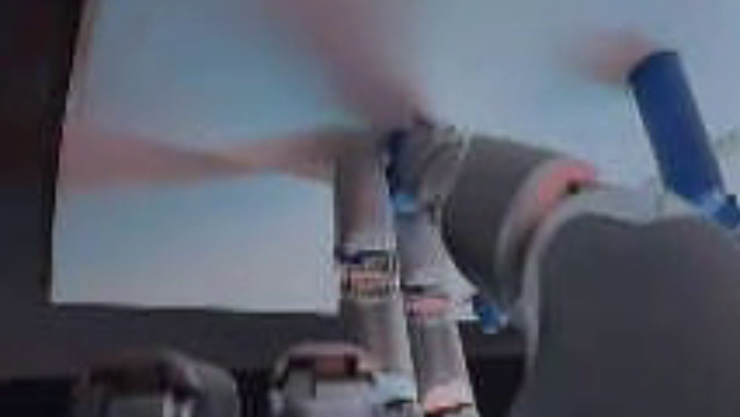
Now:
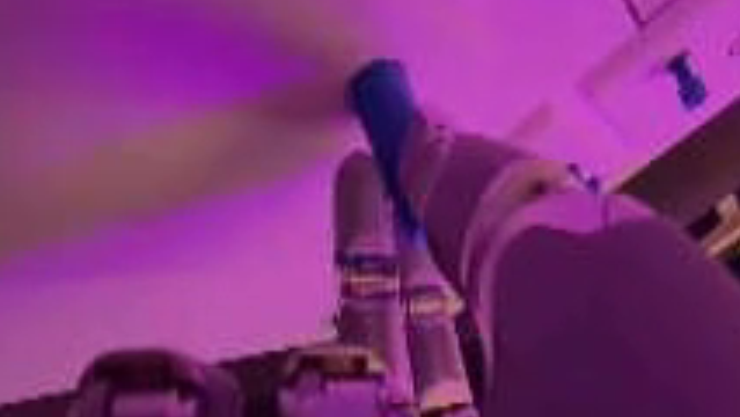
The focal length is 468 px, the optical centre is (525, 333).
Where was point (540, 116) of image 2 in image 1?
[730, 140]
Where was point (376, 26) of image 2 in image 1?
[667, 16]
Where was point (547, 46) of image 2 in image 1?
out of view
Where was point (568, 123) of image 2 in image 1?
out of view
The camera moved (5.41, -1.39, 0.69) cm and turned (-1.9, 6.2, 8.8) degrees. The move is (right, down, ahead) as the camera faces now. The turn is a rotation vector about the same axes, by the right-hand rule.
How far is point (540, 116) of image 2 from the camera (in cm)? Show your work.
Match in image 1: (730, 140)
Lens distortion: too large to triangulate
Depth: about 19.5 cm
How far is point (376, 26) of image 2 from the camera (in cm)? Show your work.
Match in image 1: (667, 16)
Lens distortion: too large to triangulate
Depth: about 10.9 cm
